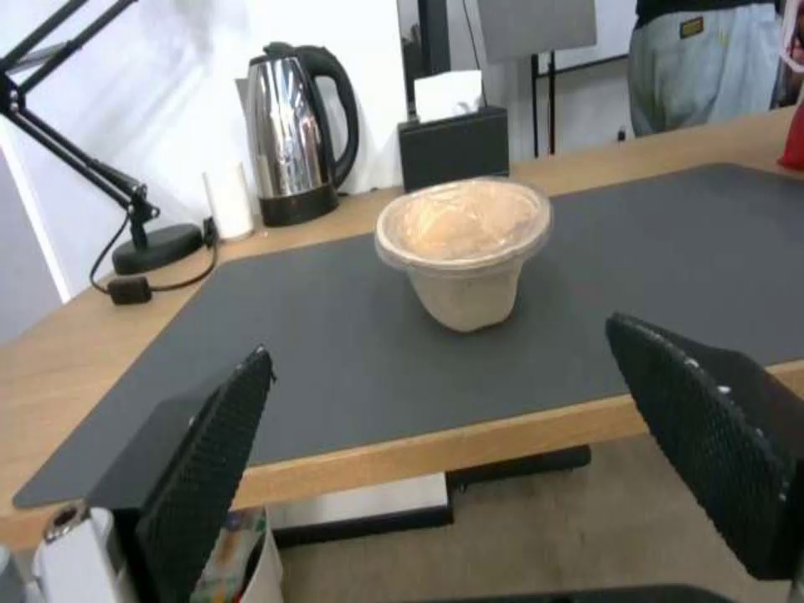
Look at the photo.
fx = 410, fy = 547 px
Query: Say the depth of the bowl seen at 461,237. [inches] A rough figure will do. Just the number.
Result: 16
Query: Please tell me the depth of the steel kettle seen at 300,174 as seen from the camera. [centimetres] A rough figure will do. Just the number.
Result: 72
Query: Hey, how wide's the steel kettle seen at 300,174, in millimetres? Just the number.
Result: 195
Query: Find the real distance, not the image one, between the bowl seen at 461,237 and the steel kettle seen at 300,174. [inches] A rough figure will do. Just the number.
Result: 16
